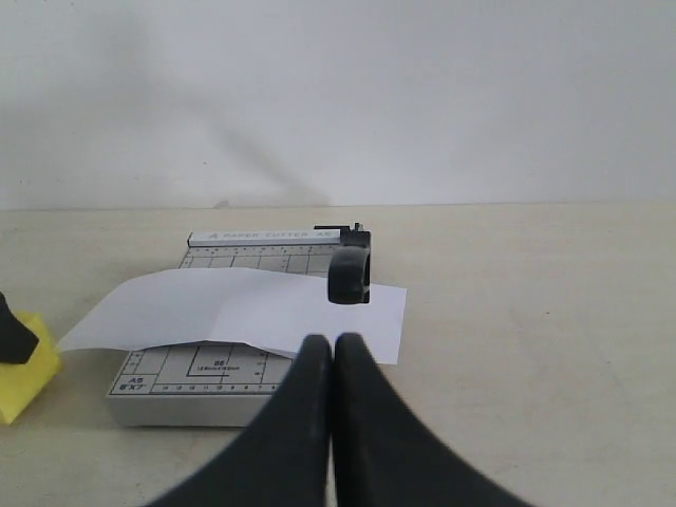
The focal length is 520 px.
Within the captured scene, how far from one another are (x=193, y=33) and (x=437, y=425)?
490 mm

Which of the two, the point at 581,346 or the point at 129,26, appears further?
the point at 129,26

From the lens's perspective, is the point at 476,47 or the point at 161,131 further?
the point at 161,131

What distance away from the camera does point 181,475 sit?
14.76 inches

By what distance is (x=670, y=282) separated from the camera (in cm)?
52.9

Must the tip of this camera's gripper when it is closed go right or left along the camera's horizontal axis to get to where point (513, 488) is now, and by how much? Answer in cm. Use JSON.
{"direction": "right", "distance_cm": 12.1}

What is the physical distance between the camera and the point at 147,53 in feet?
2.05

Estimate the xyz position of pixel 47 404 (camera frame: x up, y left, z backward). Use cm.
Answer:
(-15.0, 23.8, -43.9)

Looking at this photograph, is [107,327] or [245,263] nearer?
[107,327]

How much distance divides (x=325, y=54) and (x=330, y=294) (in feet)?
1.39

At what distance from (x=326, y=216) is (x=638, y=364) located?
384 mm

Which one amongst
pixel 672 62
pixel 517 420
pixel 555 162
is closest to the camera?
pixel 517 420

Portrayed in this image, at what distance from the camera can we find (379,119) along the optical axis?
64.3 cm

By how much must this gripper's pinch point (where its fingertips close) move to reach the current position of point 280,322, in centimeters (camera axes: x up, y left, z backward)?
(-5.1, 4.5, -33.0)

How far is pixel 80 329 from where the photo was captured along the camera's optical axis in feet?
1.51

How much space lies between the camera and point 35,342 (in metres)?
0.42

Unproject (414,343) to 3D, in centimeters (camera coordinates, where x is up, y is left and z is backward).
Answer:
(-10.9, -7.4, -47.4)

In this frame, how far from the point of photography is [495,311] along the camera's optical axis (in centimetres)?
50.6

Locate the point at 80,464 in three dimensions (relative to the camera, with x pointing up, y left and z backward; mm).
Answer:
(-176, 185, -387)

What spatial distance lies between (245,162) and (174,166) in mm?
98

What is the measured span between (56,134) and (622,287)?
2.288 ft

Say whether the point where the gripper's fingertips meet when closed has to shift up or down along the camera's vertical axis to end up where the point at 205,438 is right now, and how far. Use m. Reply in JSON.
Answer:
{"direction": "down", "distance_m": 0.129}

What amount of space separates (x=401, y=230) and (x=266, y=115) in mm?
222

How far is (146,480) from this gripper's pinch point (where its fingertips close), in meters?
0.32

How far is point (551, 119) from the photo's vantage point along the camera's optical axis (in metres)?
0.62

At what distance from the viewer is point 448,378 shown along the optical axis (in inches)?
17.23

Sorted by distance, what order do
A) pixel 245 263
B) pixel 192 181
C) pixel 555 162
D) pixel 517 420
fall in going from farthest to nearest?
pixel 192 181, pixel 555 162, pixel 245 263, pixel 517 420
